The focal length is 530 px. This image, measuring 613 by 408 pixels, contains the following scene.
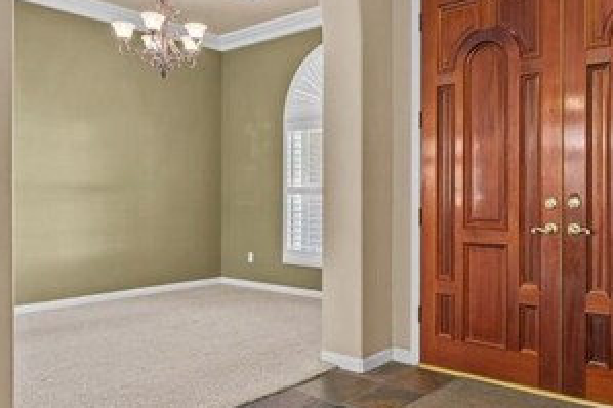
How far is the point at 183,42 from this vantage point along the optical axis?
4.93 meters

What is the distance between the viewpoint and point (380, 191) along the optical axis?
332 centimetres

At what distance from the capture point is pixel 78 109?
603 cm

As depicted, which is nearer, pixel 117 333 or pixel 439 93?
pixel 439 93

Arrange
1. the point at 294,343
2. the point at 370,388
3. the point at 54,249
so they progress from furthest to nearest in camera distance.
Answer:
1. the point at 54,249
2. the point at 294,343
3. the point at 370,388

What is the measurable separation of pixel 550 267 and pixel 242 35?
5.20 metres

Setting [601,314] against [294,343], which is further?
[294,343]

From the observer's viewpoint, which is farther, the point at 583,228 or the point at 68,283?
the point at 68,283

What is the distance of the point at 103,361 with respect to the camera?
382 cm

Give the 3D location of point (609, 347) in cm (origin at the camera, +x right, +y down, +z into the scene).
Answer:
(153, 72, 247)

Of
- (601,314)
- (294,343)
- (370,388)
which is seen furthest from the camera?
(294,343)

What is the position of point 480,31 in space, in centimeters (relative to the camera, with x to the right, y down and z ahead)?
(102, -99, 294)

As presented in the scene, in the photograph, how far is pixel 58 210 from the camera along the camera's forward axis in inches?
234

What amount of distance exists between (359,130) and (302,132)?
3.14 metres

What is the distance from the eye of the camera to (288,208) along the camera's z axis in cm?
644

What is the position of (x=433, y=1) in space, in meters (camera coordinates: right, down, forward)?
(0.80, -1.25, 3.16)

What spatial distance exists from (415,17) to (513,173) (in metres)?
1.18

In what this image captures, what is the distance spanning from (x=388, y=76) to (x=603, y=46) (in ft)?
4.30

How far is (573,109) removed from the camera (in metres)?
2.57

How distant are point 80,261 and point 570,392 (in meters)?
5.07

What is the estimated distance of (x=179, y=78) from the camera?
672cm

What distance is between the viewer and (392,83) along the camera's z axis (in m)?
3.37

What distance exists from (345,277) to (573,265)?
1343 millimetres
